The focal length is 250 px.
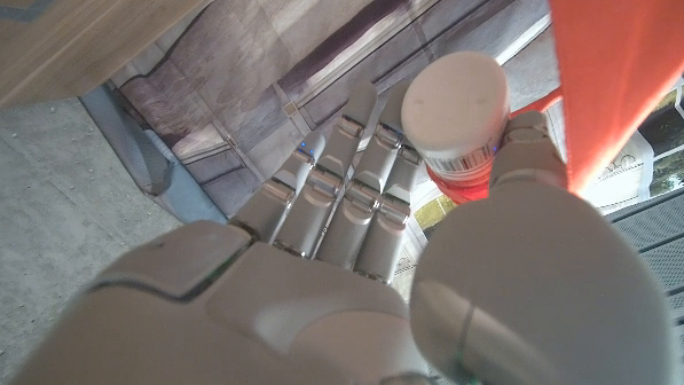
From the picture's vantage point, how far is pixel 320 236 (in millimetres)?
105

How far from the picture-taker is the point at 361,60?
539 millimetres

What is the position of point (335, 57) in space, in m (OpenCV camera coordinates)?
(-0.014, -0.256, 0.533)

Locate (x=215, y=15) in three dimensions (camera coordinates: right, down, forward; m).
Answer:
(-0.248, -0.322, 0.515)

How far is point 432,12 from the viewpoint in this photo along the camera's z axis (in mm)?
495

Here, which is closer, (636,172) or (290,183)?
(290,183)

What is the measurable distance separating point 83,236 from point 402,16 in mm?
688

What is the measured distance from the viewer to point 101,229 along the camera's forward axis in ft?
1.56

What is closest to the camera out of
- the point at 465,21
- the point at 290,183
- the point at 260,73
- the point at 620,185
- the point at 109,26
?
the point at 290,183

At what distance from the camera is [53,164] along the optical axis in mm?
452

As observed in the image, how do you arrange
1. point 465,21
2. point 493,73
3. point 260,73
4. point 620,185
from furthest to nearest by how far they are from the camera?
1. point 620,185
2. point 260,73
3. point 465,21
4. point 493,73

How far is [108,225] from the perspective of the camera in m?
0.49

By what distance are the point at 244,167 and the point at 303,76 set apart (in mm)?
271

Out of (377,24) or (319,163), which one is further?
(377,24)

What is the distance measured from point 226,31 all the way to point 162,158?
30.1 centimetres

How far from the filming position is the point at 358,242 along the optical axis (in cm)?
10.7

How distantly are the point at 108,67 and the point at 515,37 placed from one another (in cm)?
78.2

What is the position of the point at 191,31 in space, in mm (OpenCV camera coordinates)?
(-304, -301, 529)

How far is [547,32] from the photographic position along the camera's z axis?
50.8 centimetres

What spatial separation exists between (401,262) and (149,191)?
26.75 inches

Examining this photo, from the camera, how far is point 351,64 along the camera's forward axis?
54.0 cm

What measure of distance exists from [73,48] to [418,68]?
0.57 m
